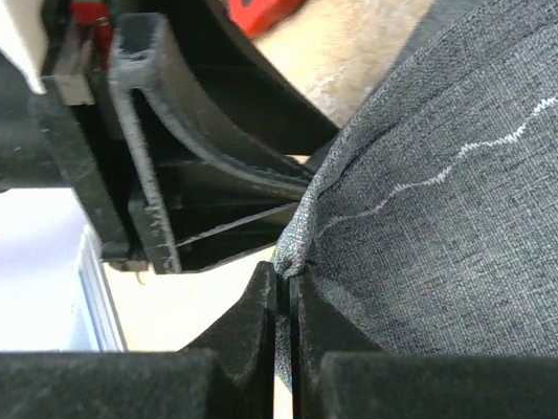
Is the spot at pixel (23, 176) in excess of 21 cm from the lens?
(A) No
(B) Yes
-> A
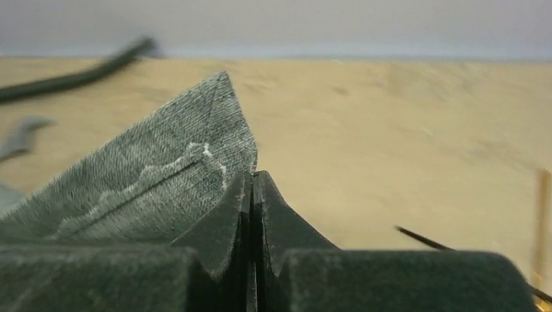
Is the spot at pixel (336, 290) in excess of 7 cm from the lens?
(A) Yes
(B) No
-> B
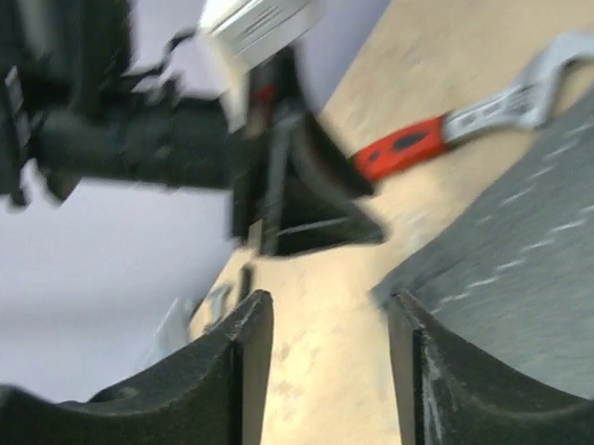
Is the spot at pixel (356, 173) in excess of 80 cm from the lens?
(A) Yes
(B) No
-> B
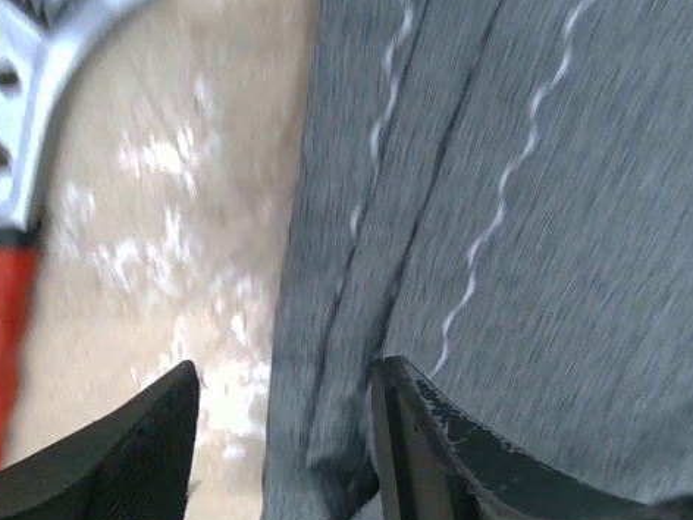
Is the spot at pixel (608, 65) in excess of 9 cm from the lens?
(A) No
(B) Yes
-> B
